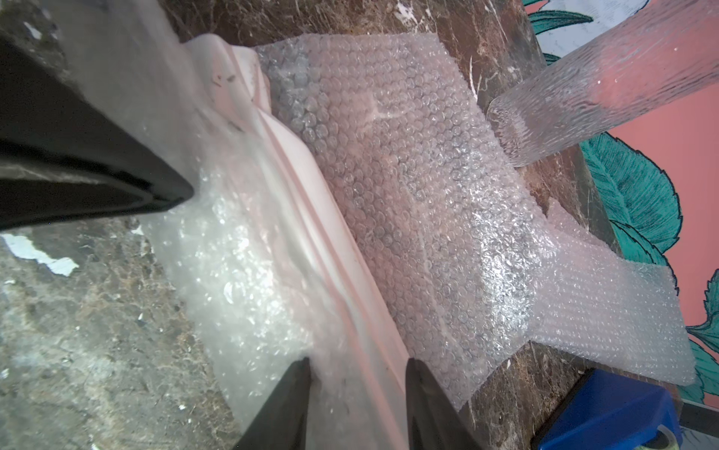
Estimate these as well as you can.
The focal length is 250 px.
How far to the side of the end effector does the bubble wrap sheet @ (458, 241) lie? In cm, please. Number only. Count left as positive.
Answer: -8.6
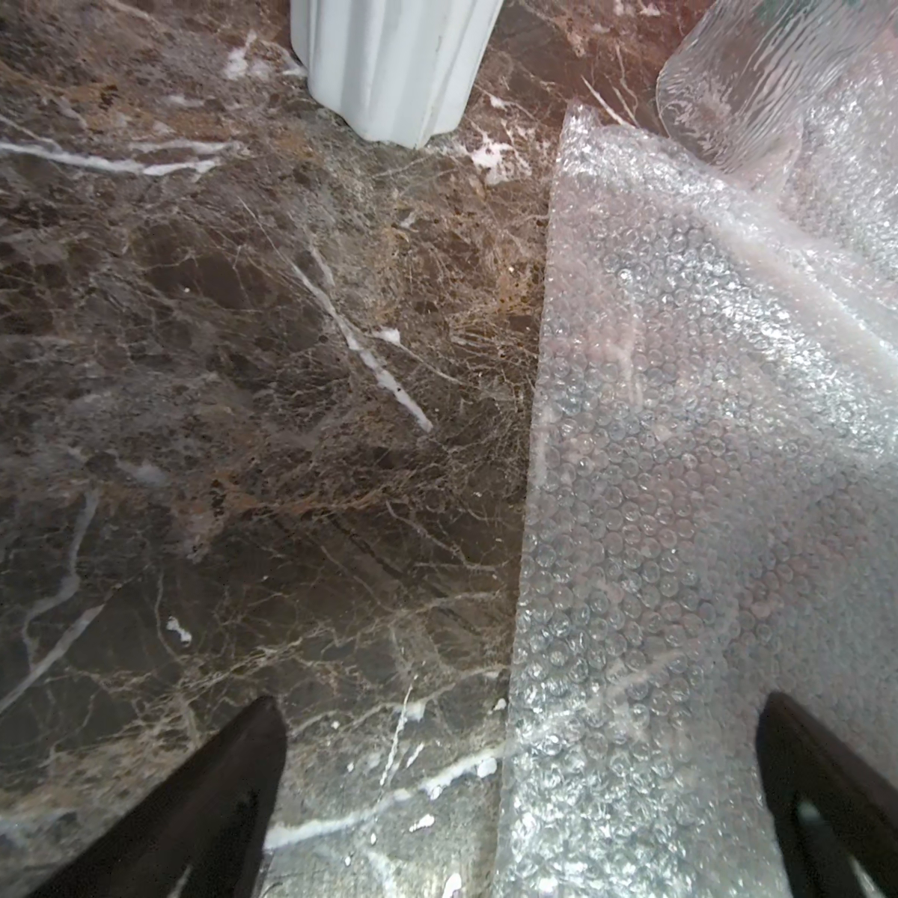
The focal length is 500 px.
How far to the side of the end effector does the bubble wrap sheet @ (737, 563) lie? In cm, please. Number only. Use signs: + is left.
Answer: -11.6
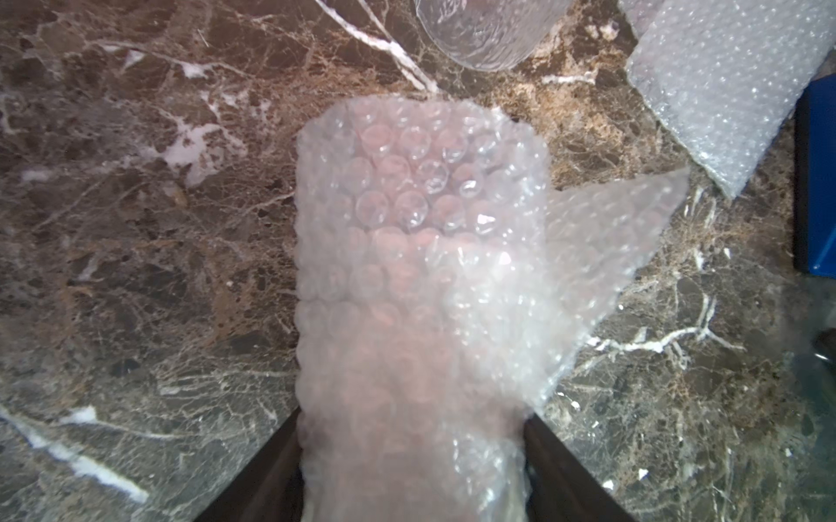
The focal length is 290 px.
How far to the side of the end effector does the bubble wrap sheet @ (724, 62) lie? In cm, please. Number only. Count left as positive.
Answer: -22.8
